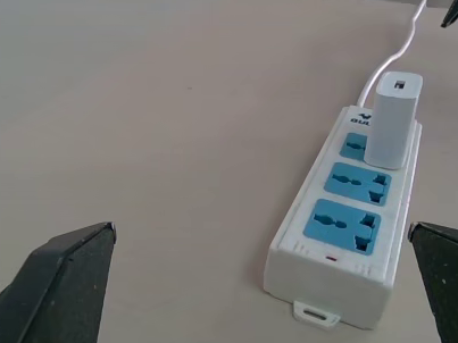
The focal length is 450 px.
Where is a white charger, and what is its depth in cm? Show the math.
Position in the image: (394, 123)
Edge pixels: (383, 167), (402, 72)
Apparent size = √((402 − 383)² + (167 − 72)²) = 97 px
Real size ≈ 5.5 cm
Distance from the camera = focal length × real size / apparent size = 450 × 5.5 / 97 = 25.5 cm
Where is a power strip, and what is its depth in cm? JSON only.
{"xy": [346, 215], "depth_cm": 22.4}
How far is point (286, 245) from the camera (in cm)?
20.8
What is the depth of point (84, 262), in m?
0.084
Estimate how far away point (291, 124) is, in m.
0.370
